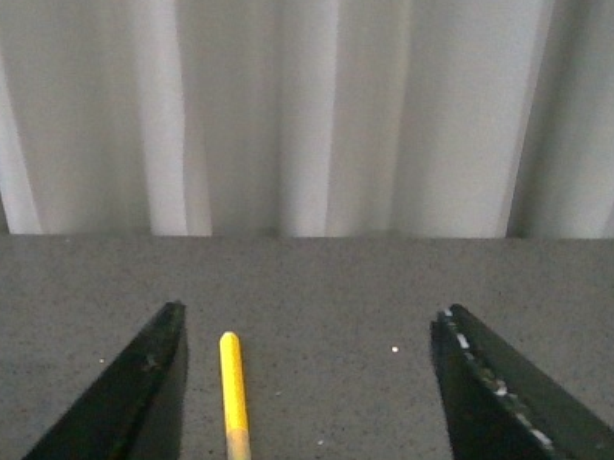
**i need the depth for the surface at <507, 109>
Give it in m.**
Maybe 0.601m.

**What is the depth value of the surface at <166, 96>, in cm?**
Depth: 55.1cm.

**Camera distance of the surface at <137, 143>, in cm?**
The camera is 62.8cm from the surface at <137, 143>.

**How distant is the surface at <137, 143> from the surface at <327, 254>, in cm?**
22.9cm

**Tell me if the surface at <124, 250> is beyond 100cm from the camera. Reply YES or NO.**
NO

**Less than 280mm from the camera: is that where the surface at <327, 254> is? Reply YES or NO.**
NO

